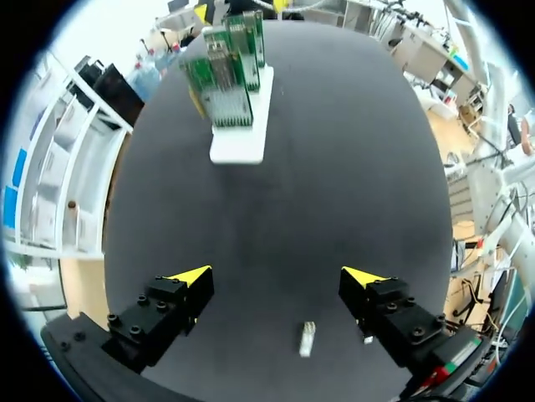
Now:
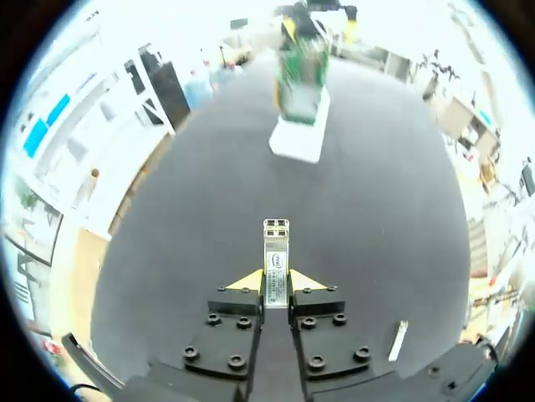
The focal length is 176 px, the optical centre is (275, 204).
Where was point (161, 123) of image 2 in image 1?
[119, 127]
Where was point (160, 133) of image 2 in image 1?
[121, 135]
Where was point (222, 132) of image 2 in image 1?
[163, 151]
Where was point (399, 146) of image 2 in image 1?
[361, 118]
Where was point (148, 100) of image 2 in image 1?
[99, 111]
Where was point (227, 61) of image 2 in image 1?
[171, 44]
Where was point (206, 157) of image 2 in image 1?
[153, 187]
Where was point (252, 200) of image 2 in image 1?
[205, 227]
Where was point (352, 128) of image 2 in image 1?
[302, 108]
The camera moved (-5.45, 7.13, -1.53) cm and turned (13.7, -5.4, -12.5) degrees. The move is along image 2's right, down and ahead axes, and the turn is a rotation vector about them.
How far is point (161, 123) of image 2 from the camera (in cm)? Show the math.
Same point in image 1: (119, 127)
Lens distortion: too large to triangulate
Estimated depth ≈ 133.1 cm
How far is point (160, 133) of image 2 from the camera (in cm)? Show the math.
Same point in image 1: (121, 135)
Lens distortion: too large to triangulate
Estimated depth ≈ 125.1 cm
